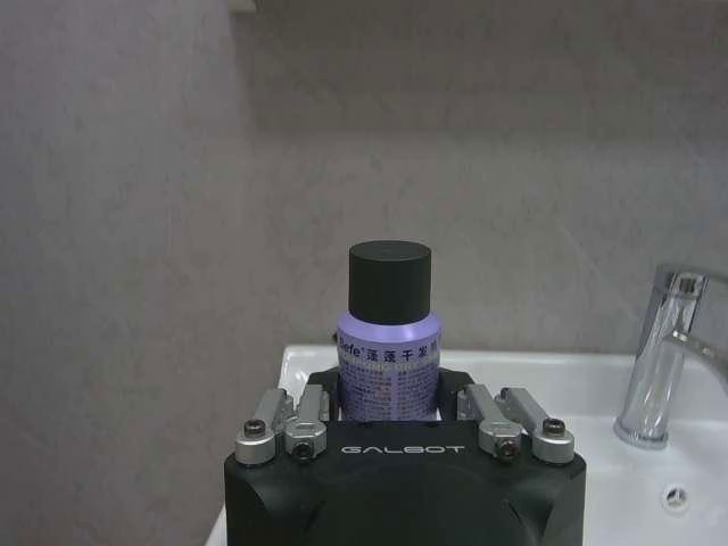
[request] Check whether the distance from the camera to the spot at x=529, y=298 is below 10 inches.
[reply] no
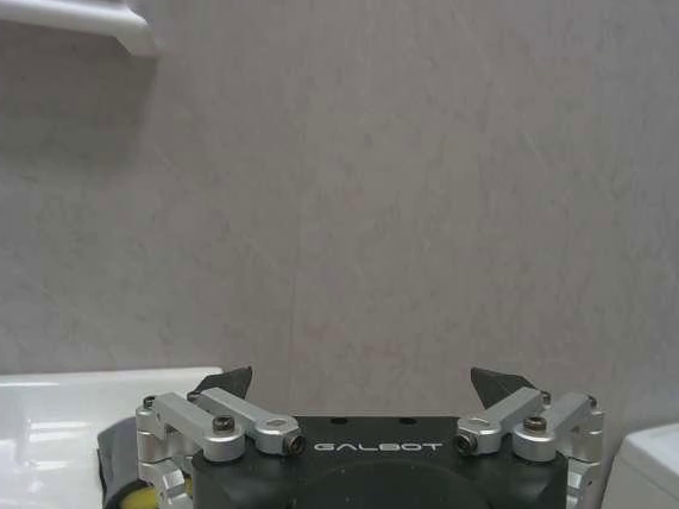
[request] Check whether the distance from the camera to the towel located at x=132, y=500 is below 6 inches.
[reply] no
